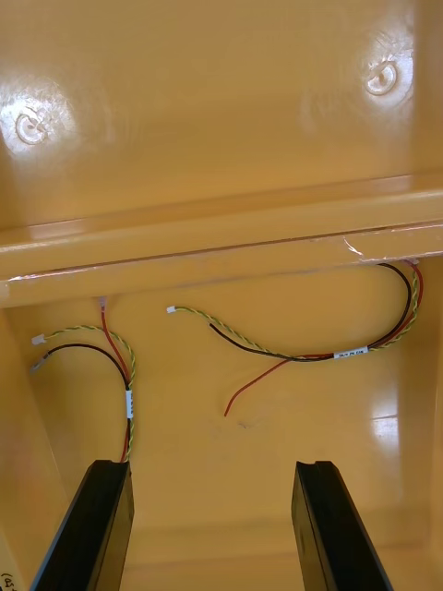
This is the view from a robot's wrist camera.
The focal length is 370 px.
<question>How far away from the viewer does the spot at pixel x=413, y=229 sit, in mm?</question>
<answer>approx. 171 mm</answer>
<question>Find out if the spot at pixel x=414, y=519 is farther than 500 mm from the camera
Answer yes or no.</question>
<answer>no</answer>
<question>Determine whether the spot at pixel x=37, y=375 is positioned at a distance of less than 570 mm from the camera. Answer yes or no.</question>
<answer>yes</answer>
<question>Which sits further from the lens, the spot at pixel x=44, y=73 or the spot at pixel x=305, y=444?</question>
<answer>the spot at pixel x=305, y=444</answer>
